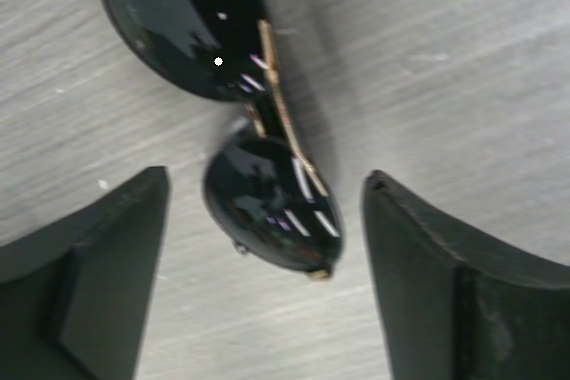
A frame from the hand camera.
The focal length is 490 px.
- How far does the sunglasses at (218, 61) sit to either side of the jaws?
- left 1.2 cm
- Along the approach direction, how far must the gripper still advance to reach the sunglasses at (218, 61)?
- ~2.2 cm
